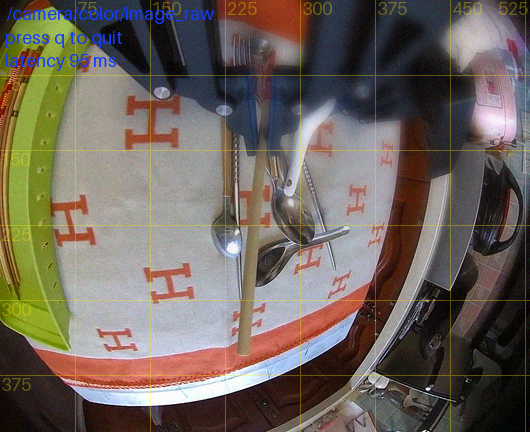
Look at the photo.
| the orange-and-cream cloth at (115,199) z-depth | 13.2 centimetres |
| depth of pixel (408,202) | 39.4 centimetres |
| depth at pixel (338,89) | 6.6 centimetres |
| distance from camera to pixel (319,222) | 24.9 centimetres |
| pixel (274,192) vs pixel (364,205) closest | pixel (274,192) |
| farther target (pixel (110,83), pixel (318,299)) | pixel (318,299) |
